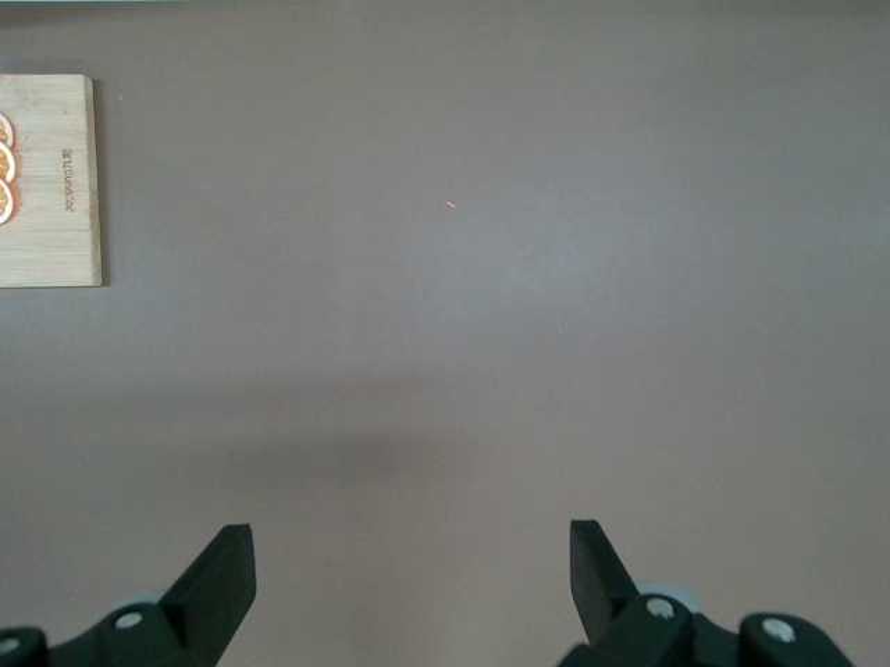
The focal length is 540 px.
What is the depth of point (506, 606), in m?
0.65
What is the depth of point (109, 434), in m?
0.64
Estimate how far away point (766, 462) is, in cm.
64.5
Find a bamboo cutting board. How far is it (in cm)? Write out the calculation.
Position in the image: (47, 125)
Endpoints: (50, 75), (50, 285)
Apparent size = 285 - 75 = 210 px
Actual size ~ 23.5 cm
Depth = focal length * actual size / apparent size = 540 * 23.5 / 210 = 60.4 cm
